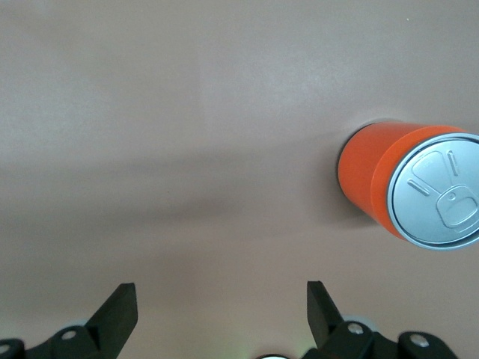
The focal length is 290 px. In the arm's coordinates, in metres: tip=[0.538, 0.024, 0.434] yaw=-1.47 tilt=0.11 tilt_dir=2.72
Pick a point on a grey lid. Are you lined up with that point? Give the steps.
Grey lid: at (432, 192)
Spot straight below the gripper: (246, 163)
Offset right in the image ≈ 0.260 m
Offset up in the image ≈ -0.009 m
Image right, in the arm's axes = (cos(yaw), sin(yaw)) = (cos(-1.47), sin(-1.47)) = (0.101, -0.995)
Image up, in the arm's axes = (-sin(yaw), cos(yaw)) = (0.995, 0.101)
Move = offset right × image right + offset up × image up = 0.260 × (0.101, -0.995) + (-0.009) × (0.995, 0.101) = (0.017, -0.260) m
Target = tip + move = (0.538, 0.024) + (0.017, -0.260) = (0.555, -0.236) m
Distance to move = √(0.017² + (-0.260)²) = 0.261 m
Lined up (within 0.02 m)? 0.261 ≥ 0.02, so no
